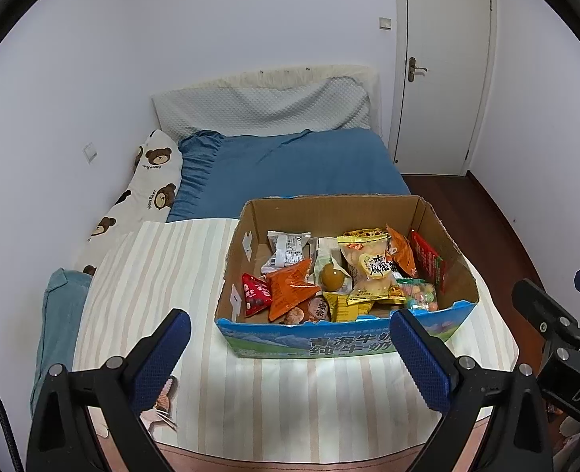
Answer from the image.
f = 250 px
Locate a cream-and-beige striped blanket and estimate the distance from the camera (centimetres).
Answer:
x=160, y=283, 41.7 cm
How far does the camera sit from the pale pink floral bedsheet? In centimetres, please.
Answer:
This photo doesn't show any pale pink floral bedsheet.
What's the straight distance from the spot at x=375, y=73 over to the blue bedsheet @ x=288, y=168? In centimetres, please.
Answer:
86.7 cm
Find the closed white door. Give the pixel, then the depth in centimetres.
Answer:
x=445, y=69, 113.2 cm
